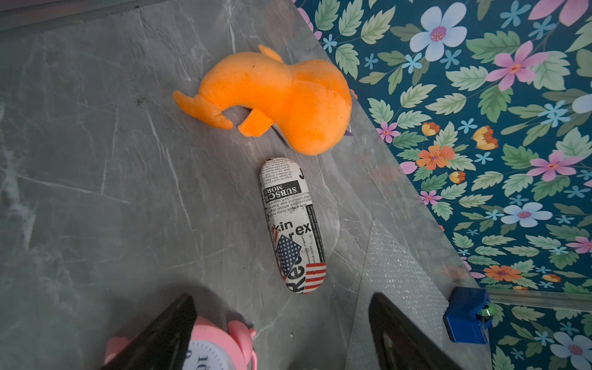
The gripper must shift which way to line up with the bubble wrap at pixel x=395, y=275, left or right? Right.
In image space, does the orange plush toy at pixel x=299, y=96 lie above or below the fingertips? Above.
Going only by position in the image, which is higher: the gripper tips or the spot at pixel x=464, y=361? The gripper tips.
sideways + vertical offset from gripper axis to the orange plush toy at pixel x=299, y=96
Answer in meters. Right: 0.014 meters; up: 0.065 meters.
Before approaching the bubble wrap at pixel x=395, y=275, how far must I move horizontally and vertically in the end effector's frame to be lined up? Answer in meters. Right: 0.213 meters; down: 0.243 meters.
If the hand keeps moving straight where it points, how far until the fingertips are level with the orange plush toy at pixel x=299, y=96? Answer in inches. 8.1 inches.
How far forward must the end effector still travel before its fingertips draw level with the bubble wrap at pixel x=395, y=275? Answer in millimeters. 225 millimeters.
